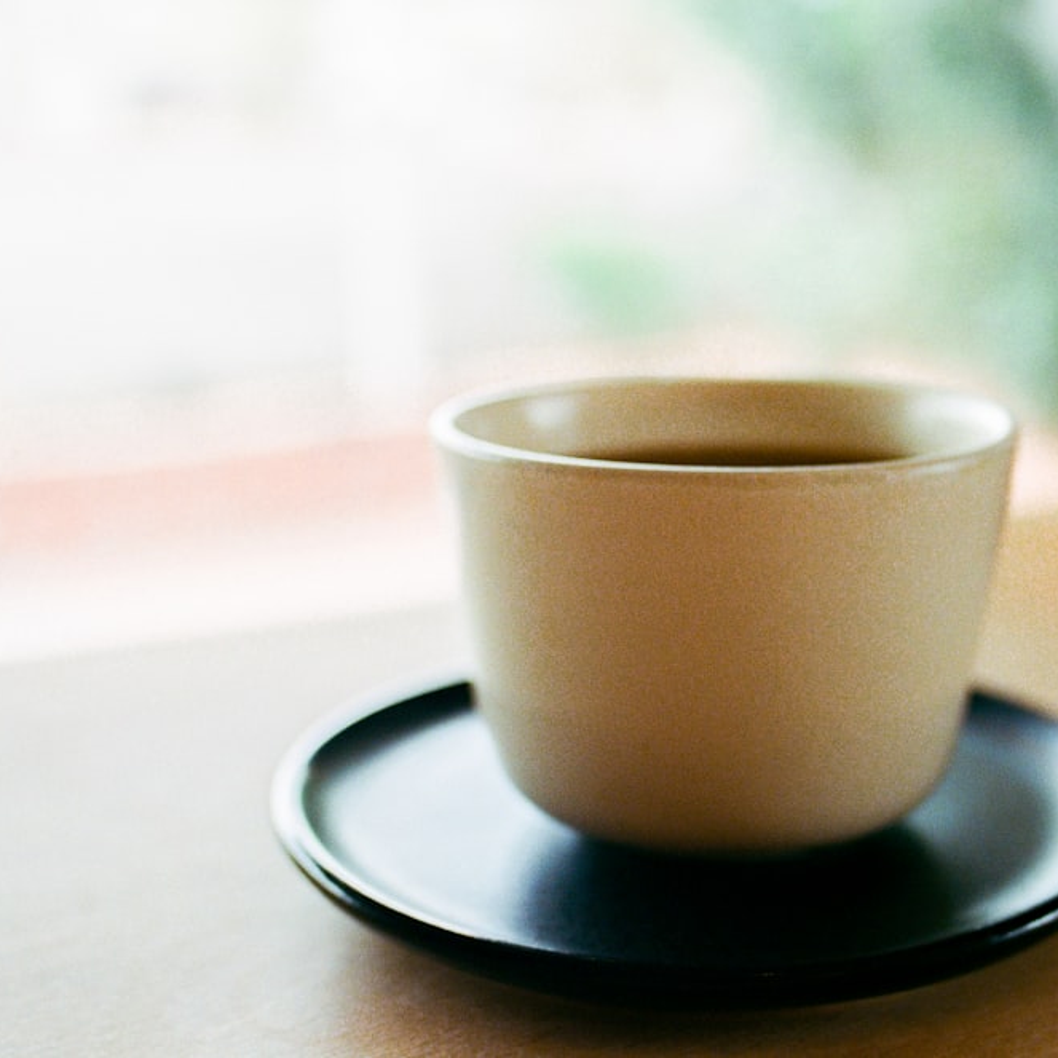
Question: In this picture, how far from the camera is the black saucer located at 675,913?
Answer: ~36.3 centimetres

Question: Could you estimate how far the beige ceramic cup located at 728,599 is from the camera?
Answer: ~35.7 centimetres

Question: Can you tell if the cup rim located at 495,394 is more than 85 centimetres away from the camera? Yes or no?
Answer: no

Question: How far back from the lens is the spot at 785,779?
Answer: ~36.8 centimetres

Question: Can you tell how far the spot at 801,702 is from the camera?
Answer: ~36.5 centimetres

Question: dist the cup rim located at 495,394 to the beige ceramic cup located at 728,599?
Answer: ~6.8 centimetres

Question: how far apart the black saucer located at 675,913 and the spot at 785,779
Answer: ~2.7 centimetres

